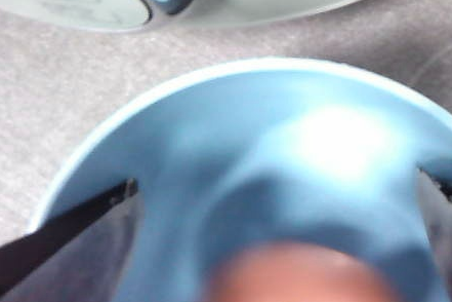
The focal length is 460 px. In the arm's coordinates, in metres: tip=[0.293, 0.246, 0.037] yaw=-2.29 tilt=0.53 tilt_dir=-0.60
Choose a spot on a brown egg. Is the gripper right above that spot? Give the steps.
Brown egg: at (296, 300)
Going straight down, the gripper lands at: (285, 190)
Offset right in the image ≈ 0.005 m
Offset up in the image ≈ -0.028 m
Image right, in the arm's axes = (cos(yaw), sin(yaw)) = (cos(-2.29), sin(-2.29)) = (-0.659, -0.752)
Image up, in the arm's axes = (-sin(yaw), cos(yaw)) = (0.752, -0.659)
Move = offset right * image right + offset up * image up = 0.005 * (-0.659, -0.752) + (-0.028) * (0.752, -0.659) = (-0.024, 0.015) m
Target = tip + move = (0.293, 0.246) + (-0.024, 0.015) = (0.269, 0.261) m
Length of the move = sqrt((-0.024)^2 + 0.015^2) = 0.028 m
Lined up (within 0.02 m)? 0.028 >= 0.02, so no
